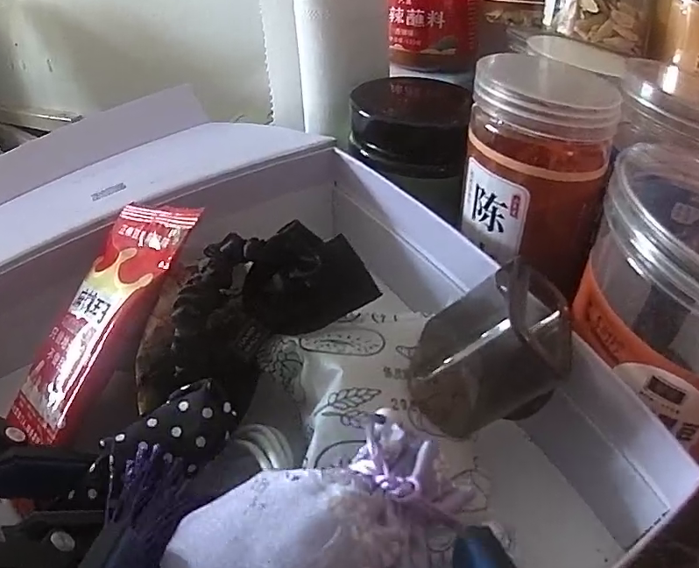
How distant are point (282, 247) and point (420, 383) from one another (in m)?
0.066

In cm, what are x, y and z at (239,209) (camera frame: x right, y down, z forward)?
(-5.2, -3.7, 25.8)

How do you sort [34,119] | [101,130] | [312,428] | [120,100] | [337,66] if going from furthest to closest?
[34,119] → [120,100] → [101,130] → [337,66] → [312,428]

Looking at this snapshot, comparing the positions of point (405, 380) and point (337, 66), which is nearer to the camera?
point (405, 380)

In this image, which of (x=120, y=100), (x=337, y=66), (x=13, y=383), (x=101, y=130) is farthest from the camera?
(x=120, y=100)

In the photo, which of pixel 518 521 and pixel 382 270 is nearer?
pixel 518 521

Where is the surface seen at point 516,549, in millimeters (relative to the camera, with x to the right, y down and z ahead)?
(60, 89, 164)

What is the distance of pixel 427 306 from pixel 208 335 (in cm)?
10.4

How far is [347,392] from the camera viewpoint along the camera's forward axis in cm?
15.9

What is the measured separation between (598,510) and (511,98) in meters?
0.152

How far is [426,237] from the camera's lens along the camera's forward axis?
0.753 ft

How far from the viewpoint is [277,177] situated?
0.857ft

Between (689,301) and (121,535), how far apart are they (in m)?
0.154

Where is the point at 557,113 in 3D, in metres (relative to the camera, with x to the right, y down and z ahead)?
(0.075, -0.063, 0.178)

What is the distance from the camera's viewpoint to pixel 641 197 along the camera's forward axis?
0.156 m

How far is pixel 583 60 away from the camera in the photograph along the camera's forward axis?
22.1 cm

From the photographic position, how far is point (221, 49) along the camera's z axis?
1.666 feet

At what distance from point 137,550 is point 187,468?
6.1cm

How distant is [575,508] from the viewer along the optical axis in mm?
176

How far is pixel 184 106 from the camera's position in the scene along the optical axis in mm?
447

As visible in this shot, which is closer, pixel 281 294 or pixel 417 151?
pixel 281 294

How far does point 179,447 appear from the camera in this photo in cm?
15.6

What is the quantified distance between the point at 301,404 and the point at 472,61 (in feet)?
0.866
